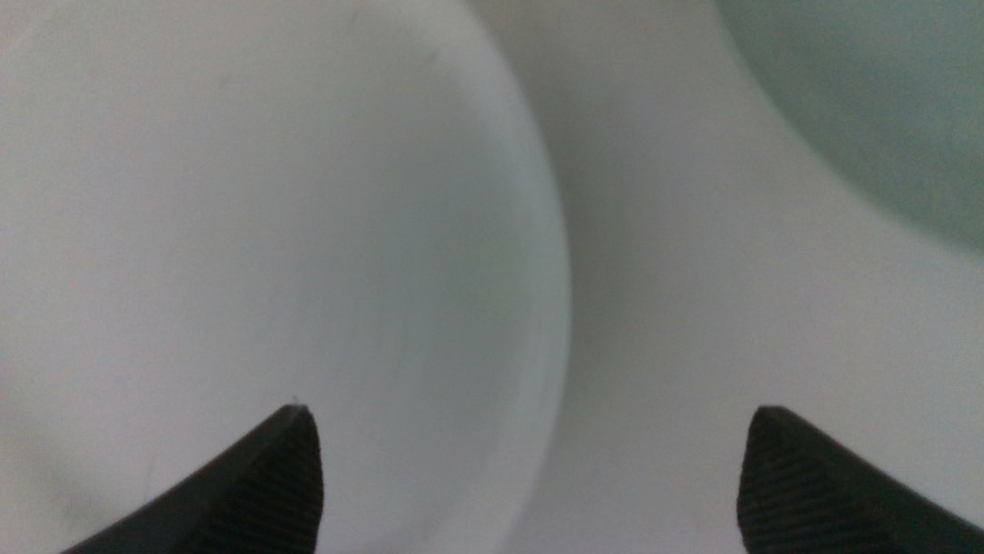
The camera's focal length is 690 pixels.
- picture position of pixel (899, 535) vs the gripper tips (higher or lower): Lower
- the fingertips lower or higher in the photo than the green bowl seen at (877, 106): Lower
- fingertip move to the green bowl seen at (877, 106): Right: 8.2 centimeters / up: 5.1 centimeters / forward: 6.6 centimeters
